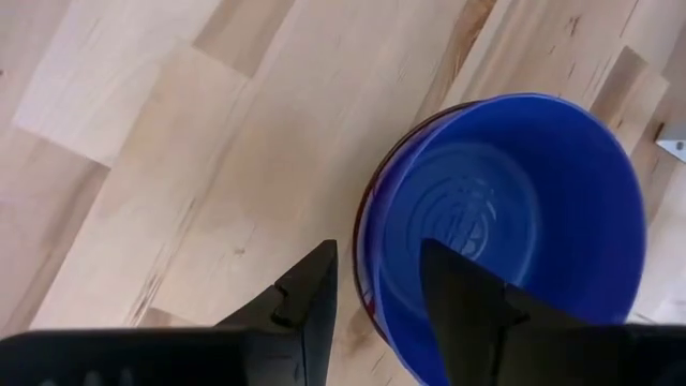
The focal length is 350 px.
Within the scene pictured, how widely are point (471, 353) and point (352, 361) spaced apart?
0.489 feet

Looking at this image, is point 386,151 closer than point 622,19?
Yes

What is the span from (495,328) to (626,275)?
0.427 feet

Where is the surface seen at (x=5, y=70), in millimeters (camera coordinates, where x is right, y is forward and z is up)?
(-148, 149, 53)

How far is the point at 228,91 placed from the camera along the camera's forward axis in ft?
0.555

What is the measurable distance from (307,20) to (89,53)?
0.100 metres

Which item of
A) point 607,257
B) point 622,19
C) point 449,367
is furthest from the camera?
point 622,19

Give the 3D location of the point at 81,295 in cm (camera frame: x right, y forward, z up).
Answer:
(-12.9, 16.6, -4.9)

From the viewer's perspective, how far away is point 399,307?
167 millimetres

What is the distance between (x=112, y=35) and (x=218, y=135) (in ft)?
0.205

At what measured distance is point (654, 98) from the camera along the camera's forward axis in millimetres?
224

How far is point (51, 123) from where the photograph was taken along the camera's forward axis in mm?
155

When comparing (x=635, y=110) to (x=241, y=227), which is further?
(x=635, y=110)

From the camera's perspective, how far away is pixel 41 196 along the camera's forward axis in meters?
0.157

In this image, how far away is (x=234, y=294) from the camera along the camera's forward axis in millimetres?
182

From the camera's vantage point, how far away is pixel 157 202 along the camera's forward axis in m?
0.168

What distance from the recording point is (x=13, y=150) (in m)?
0.153

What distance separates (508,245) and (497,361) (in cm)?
13.8

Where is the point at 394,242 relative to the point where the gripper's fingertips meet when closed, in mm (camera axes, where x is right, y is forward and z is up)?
(13, 67, -6)

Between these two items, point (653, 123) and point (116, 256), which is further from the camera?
point (653, 123)

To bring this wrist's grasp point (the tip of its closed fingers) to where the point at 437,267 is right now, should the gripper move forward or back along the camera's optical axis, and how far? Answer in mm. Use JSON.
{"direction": "back", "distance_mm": 23}

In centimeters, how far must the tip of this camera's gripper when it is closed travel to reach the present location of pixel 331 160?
8.6

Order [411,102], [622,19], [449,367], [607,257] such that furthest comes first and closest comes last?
1. [622,19]
2. [411,102]
3. [607,257]
4. [449,367]

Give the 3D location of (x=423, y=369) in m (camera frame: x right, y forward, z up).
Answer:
(0.029, 0.132, -0.067)

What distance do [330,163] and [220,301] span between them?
93 mm

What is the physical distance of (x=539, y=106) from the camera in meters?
0.137

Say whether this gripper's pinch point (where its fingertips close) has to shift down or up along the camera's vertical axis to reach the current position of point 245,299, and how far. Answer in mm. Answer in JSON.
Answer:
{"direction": "down", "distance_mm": 38}
